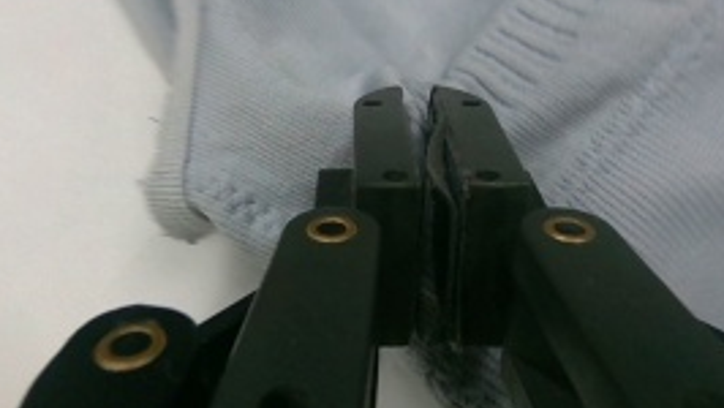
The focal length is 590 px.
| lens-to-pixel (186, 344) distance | 2.5 in |
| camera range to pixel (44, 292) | 5.8 in |
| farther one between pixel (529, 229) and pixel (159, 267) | pixel (159, 267) |
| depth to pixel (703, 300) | 4.2 in |
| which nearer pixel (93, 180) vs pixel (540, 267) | pixel (540, 267) |
